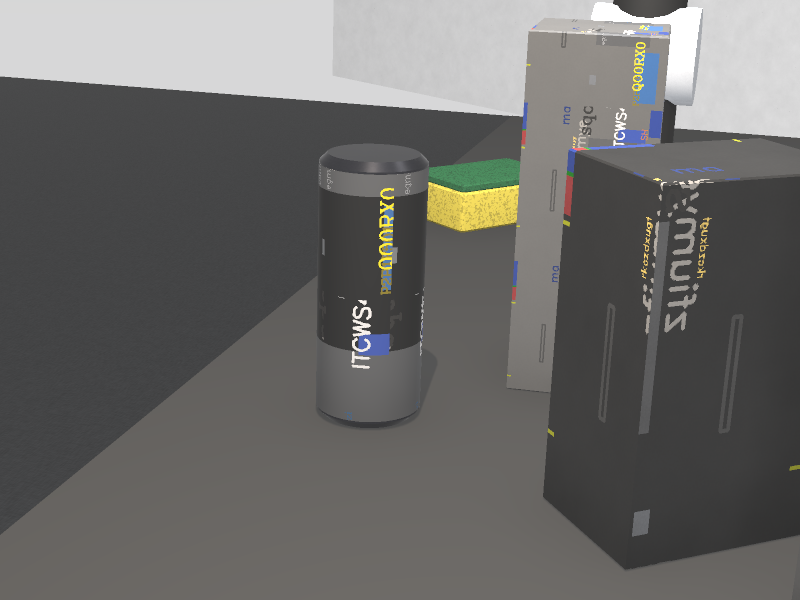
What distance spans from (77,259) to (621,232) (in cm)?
274.8

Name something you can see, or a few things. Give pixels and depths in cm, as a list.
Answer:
- box (678,349): 47.9 cm

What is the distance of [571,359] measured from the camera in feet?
1.726

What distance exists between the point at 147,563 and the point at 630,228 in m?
0.228

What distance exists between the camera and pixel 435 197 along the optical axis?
1011 millimetres

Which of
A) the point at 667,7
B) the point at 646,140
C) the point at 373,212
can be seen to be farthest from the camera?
the point at 667,7

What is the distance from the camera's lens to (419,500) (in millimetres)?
555

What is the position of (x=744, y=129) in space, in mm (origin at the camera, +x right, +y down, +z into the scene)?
(1222, -605, 4491)

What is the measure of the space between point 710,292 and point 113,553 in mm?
254

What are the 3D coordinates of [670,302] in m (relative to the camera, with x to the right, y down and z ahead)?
(0.101, 0.001, 0.471)

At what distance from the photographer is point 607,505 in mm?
510

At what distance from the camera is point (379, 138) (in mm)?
4713

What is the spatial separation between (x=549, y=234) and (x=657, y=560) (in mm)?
203

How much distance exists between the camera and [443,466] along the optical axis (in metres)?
0.589

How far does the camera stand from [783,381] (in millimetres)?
505

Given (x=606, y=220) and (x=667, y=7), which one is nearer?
(x=606, y=220)

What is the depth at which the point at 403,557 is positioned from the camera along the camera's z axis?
50.8 cm

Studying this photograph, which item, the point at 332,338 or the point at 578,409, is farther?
the point at 332,338
